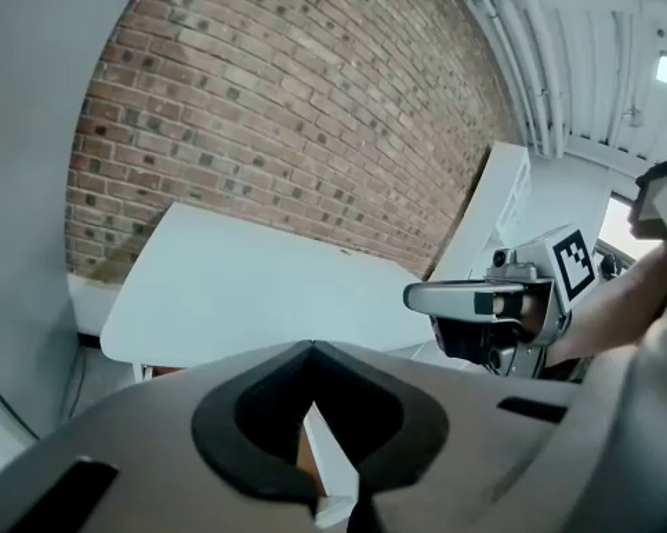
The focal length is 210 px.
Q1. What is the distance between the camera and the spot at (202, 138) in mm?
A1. 471 mm or so.

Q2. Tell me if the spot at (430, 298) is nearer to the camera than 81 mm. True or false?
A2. False

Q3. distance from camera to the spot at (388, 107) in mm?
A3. About 757 mm from the camera.

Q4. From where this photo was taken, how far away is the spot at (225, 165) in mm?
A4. Somewhere near 545 mm.

